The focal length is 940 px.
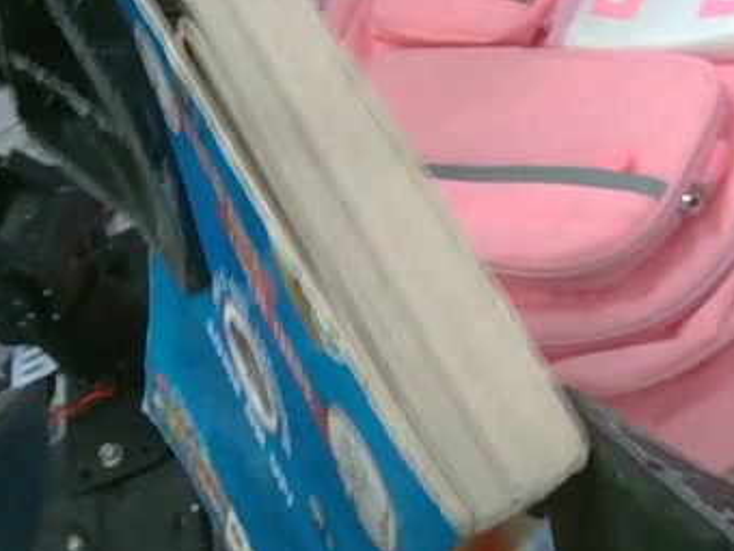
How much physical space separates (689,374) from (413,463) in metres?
0.306

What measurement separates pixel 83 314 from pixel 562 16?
313mm

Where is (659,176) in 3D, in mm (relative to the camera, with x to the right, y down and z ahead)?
(123, -42, 403)

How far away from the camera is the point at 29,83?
0.231 m

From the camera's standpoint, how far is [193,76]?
0.496 feet

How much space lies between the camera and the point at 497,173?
44.1 cm

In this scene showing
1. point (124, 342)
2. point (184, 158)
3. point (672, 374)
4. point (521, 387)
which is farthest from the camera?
point (124, 342)

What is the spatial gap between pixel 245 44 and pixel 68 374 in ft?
1.532

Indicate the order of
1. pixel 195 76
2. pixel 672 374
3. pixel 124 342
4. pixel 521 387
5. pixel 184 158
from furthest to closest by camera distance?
pixel 124 342 > pixel 672 374 > pixel 184 158 > pixel 195 76 > pixel 521 387

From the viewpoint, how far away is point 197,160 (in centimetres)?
17.1

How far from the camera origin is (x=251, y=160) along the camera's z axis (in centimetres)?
13.7

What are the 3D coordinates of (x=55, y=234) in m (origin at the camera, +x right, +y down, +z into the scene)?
(-0.168, -0.022, 0.494)

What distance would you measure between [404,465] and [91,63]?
0.122 m

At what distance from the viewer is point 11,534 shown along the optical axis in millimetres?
125

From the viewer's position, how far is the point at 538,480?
0.114 meters

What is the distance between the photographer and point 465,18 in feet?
1.721

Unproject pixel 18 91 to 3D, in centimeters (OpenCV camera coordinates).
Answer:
(-8.9, -4.7, 23.3)

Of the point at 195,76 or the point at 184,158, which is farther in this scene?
the point at 184,158

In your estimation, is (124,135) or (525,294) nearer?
(124,135)

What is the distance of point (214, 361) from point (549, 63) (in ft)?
1.082

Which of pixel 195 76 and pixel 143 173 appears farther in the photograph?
pixel 143 173

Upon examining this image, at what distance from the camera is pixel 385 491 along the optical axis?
127 millimetres

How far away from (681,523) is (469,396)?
3.1 centimetres
